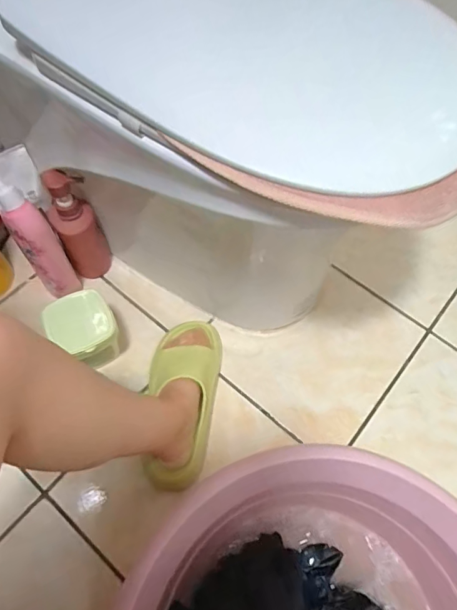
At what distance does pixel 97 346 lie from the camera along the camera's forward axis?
66.2cm

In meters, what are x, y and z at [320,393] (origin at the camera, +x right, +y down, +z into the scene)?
(0.154, 0.148, 0.744)

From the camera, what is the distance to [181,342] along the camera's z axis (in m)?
0.734

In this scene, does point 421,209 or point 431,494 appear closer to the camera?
point 421,209

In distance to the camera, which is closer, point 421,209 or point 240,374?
point 421,209

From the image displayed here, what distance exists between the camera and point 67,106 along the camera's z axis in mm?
482

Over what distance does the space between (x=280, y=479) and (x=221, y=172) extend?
358 mm

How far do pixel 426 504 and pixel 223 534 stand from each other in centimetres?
27.1

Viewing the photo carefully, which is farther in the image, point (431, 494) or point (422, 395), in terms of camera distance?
point (422, 395)

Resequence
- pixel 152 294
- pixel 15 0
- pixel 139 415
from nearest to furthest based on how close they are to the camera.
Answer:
pixel 139 415 < pixel 15 0 < pixel 152 294

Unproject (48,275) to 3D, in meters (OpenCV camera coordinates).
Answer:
(-0.296, -0.048, 0.732)

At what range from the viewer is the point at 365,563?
0.618m

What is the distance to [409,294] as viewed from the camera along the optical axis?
32.63 inches

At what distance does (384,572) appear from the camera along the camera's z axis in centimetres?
60.0

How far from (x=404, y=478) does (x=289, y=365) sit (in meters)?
0.281

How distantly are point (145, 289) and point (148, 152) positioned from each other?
41.7 cm

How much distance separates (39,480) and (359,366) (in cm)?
54.1

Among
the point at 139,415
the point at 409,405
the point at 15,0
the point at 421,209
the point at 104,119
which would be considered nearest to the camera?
the point at 421,209

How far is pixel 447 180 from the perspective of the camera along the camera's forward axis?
0.396 metres

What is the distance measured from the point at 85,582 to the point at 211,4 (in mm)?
930

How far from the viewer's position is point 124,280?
2.757ft

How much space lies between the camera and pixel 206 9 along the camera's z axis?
0.776m

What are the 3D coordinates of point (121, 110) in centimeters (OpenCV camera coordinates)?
(-10.1, -18.3, 41.8)
